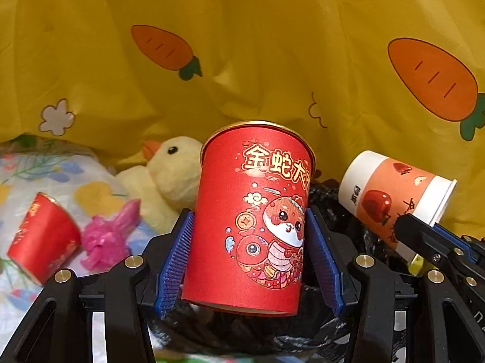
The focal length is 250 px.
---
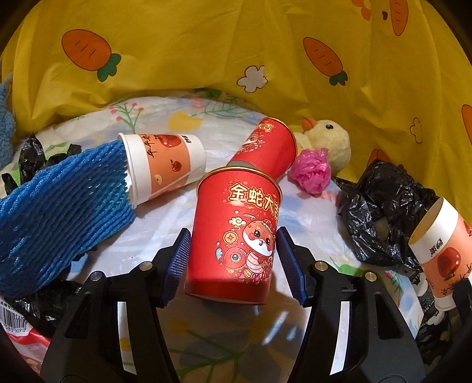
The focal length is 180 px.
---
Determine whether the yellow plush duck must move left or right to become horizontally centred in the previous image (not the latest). right
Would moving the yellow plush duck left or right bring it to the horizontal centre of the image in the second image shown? left
